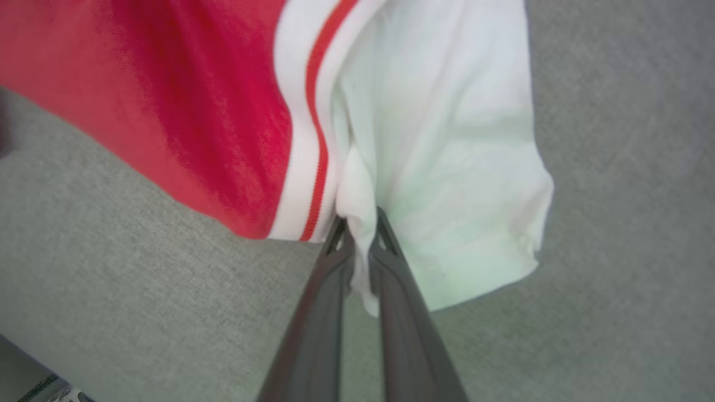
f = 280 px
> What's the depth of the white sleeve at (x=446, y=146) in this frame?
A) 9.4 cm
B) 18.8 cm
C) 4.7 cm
A
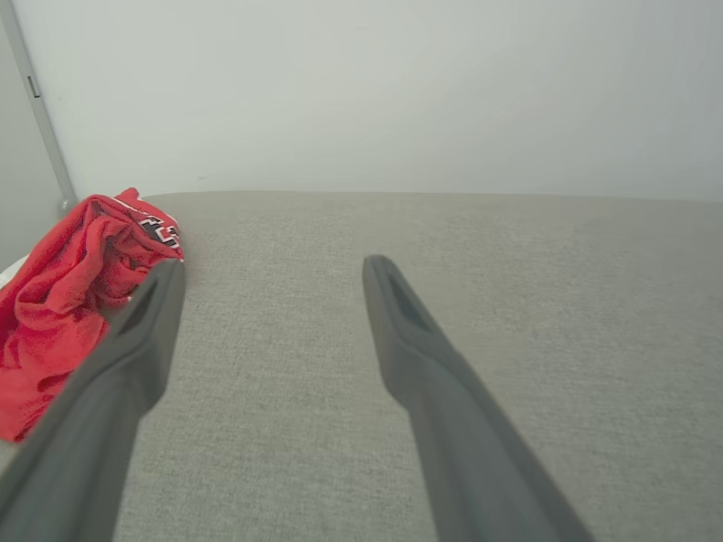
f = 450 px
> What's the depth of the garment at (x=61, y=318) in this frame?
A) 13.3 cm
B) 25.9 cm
B
